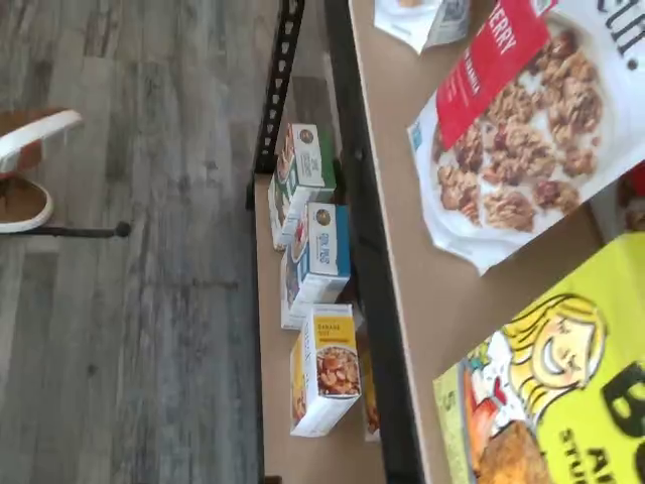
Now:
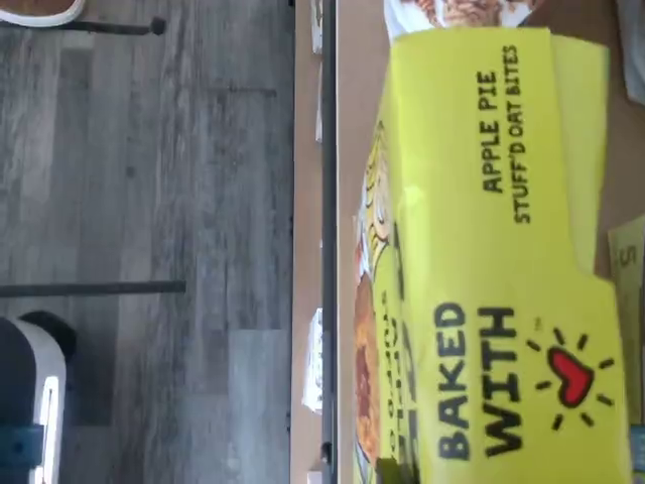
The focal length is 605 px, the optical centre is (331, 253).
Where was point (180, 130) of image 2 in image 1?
[144, 325]
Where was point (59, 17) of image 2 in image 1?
[28, 223]
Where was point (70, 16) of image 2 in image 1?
[38, 222]
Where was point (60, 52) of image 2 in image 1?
[24, 256]
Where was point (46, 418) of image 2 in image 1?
out of view
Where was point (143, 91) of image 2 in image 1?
[107, 289]
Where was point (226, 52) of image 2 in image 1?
[189, 252]
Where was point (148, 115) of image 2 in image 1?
[112, 312]
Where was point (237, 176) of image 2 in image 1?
[201, 368]
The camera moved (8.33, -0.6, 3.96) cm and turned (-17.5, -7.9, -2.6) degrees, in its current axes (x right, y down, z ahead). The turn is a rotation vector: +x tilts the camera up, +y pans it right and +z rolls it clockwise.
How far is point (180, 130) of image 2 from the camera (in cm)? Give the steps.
Match in image 1: (144, 325)
Lens distortion: small
Without the rotation = (144, 325) rotated by (17.5, 7.9, 2.6) degrees = (232, 132)
Shift in x = 232 - 180 = 52 px
Pixels from centre = 232 - 331 = -99 px
Depth = (focal length * move right - pixels from centre * move ahead) / shift = (605 * 8.33 - (-99) * 3.96) / 52 = (5039.65 - (-392.04)) / 52 = 5431.69 / 52 = 104.5 cm
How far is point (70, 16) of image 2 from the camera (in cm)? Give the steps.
Match in image 1: (38, 222)
Lens distortion: small
Without the rotation = (38, 222) rotated by (17.5, 7.9, 2.6) degrees = (126, 23)
Shift in x = 126 - 70 = 56 px
Pixels from centre = 126 - 331 = -205 px
Depth = (focal length * move right - pixels from centre * move ahead) / shift = (605 * 8.33 - (-205) * 3.96) / 56 = (5039.65 - (-811.8)) / 56 = 5851.45 / 56 = 104.5 cm
